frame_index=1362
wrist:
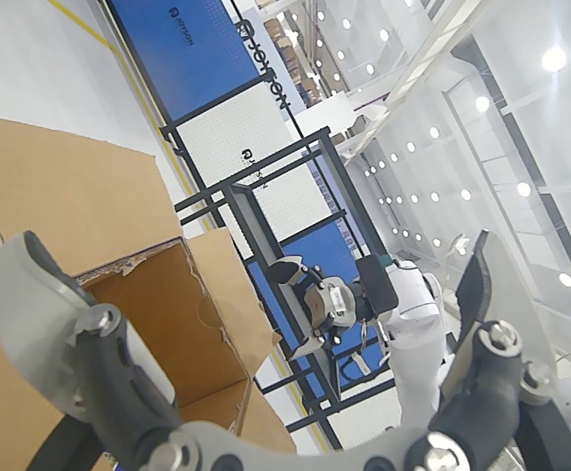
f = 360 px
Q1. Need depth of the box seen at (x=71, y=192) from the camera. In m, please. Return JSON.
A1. {"answer_m": 0.30}

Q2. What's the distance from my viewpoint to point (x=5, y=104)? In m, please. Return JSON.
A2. {"answer_m": 1.52}

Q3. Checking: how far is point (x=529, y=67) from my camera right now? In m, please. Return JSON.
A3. {"answer_m": 4.40}

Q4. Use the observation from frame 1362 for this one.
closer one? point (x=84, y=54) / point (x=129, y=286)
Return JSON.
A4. {"answer": "point (x=129, y=286)"}

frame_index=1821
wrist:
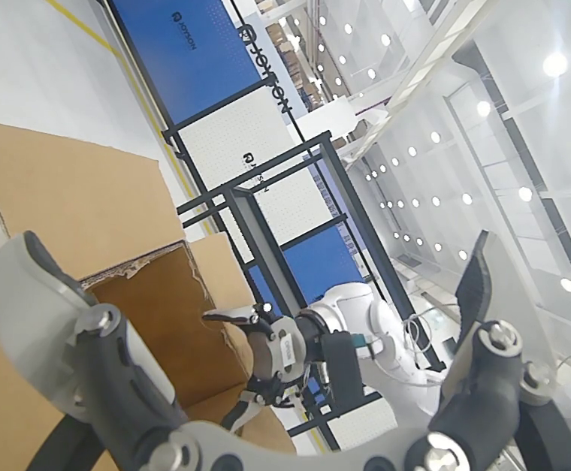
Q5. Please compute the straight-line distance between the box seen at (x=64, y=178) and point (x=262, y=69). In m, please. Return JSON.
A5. {"answer_m": 3.26}

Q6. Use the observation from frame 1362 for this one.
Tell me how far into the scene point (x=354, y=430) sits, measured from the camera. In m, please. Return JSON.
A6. {"answer_m": 3.22}

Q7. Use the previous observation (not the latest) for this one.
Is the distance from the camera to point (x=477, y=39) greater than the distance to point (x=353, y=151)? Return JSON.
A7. {"answer": false}

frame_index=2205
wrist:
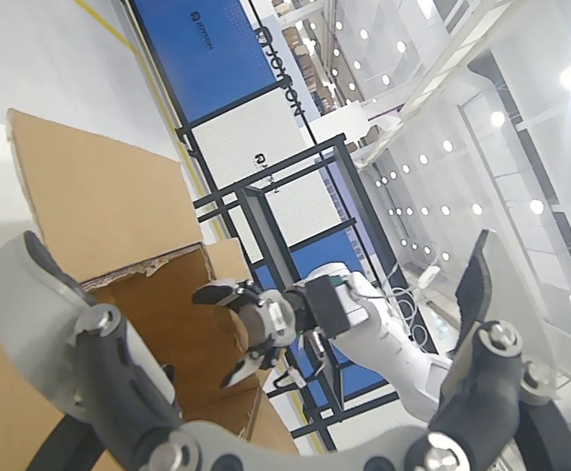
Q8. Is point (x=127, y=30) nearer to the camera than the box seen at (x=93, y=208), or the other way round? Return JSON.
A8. {"answer": "box seen at (x=93, y=208)"}

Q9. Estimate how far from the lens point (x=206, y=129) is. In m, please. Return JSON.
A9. {"answer_m": 3.28}

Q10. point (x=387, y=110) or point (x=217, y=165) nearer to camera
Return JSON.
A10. {"answer": "point (x=217, y=165)"}

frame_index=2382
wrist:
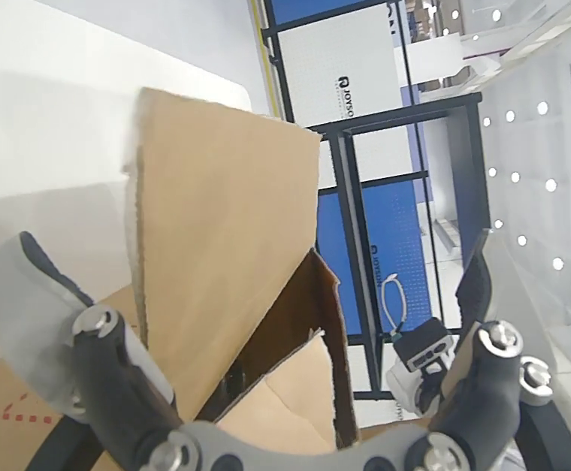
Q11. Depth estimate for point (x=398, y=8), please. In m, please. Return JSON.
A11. {"answer_m": 2.59}

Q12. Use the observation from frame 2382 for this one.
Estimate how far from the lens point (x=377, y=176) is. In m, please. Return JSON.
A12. {"answer_m": 2.99}

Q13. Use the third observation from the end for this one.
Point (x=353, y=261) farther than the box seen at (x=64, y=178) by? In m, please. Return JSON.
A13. {"answer_m": 2.93}

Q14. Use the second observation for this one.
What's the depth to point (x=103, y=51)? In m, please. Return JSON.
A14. {"answer_m": 2.84}

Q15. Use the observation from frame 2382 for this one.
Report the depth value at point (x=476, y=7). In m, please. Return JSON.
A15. {"answer_m": 5.02}

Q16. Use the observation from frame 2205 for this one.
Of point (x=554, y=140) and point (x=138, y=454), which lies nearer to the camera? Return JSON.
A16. {"answer": "point (x=138, y=454)"}

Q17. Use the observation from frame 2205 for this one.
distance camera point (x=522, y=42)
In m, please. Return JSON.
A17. {"answer_m": 4.44}

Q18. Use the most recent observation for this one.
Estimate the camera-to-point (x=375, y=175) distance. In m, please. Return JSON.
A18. {"answer_m": 2.99}

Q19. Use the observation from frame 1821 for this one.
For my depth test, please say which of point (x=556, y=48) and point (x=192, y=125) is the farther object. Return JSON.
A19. {"answer": "point (x=556, y=48)"}

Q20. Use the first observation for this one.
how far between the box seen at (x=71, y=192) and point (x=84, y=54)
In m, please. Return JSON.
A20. {"answer_m": 2.81}

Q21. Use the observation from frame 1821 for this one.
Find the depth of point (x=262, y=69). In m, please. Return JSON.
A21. {"answer_m": 3.20}

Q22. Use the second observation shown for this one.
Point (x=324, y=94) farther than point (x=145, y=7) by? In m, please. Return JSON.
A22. {"answer_m": 3.12}

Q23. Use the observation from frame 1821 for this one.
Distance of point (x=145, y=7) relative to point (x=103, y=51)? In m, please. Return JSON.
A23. {"answer_m": 0.75}

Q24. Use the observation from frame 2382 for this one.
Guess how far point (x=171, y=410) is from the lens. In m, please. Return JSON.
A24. {"answer_m": 0.08}

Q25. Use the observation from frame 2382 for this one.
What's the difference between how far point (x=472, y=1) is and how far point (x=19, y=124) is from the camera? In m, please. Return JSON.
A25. {"answer_m": 4.75}

